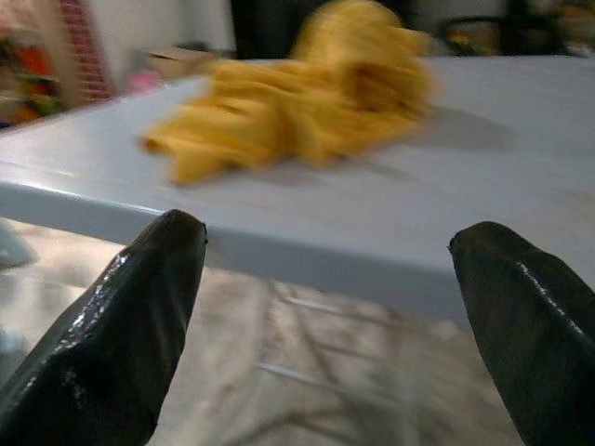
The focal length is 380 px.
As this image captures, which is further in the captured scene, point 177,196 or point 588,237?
point 177,196

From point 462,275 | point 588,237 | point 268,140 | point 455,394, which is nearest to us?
point 462,275

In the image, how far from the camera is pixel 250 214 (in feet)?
0.760

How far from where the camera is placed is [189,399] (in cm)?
93.2

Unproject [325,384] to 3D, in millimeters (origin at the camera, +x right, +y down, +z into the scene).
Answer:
(70, 390, 901)

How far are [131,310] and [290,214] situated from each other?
0.176 metres

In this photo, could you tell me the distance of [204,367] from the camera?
39.68 inches

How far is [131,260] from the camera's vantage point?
72mm

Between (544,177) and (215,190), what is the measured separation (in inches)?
9.01

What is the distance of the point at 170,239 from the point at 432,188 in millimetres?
214

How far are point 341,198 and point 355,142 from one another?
0.246 ft

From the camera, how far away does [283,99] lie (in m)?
0.287

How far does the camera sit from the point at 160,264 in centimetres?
7.3

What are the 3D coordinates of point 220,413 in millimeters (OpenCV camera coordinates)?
(-180, 455, 891)

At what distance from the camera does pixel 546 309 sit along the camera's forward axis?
0.217ft

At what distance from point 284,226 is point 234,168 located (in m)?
0.096

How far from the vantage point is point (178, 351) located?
0.082 metres

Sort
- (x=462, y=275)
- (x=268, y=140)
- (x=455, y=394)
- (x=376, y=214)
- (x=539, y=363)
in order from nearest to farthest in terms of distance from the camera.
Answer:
(x=539, y=363) → (x=462, y=275) → (x=376, y=214) → (x=268, y=140) → (x=455, y=394)

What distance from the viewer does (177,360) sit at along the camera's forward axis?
83mm

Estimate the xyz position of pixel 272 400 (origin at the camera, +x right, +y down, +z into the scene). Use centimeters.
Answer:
(-5.8, 43.1, 90.7)

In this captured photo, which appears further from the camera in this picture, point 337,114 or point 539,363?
point 337,114

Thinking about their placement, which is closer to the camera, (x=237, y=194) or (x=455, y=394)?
(x=237, y=194)

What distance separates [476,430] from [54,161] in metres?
0.927
